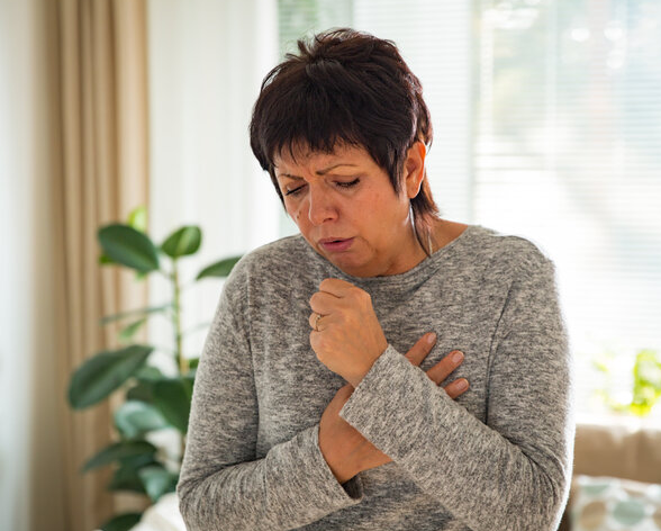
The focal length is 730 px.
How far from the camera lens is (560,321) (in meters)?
0.98

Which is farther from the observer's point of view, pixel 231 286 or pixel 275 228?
pixel 275 228

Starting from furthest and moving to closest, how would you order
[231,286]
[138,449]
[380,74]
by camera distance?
1. [138,449]
2. [231,286]
3. [380,74]

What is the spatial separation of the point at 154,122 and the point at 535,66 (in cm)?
137

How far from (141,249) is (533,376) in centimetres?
146

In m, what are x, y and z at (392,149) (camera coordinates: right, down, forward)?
(0.08, -0.15, 0.96)

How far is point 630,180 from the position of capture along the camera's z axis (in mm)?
2426

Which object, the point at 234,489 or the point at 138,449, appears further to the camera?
the point at 138,449

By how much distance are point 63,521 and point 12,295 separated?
3.04ft

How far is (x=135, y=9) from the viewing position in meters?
2.62

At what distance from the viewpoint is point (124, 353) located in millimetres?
2174

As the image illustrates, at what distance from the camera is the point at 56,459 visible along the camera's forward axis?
8.84 ft

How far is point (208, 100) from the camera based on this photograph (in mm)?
2636

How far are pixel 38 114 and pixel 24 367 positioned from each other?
89 cm

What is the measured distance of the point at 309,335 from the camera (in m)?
1.05

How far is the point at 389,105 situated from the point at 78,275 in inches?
79.8

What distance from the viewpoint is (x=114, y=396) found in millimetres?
2708

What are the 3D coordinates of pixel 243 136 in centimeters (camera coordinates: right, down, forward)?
(-32, -47, 264)

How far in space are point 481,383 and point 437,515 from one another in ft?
0.65

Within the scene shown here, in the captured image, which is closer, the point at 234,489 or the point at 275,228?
the point at 234,489

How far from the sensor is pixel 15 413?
242cm

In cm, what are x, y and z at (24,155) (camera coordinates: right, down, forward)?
(-105, -37, 247)

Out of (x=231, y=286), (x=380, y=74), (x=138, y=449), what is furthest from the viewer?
(x=138, y=449)
